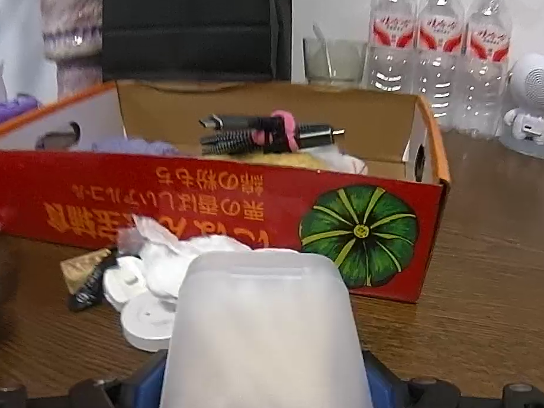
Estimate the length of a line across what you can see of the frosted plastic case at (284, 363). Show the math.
Real size ≈ 5.2 cm
Endpoints: (165, 365), (364, 363)
Apparent size = √((364 − 165)² + (365 − 363)²) = 199 px
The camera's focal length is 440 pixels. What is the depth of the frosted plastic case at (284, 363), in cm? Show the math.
Depth = focal length × real size / apparent size = 440 × 5.2 / 199 = 11.5 cm
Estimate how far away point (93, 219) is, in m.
0.25
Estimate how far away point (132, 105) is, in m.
0.45
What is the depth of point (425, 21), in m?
0.47
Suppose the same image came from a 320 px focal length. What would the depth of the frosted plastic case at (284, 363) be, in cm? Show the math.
Depth = focal length × real size / apparent size = 320 × 5.2 / 199 = 8.4 cm
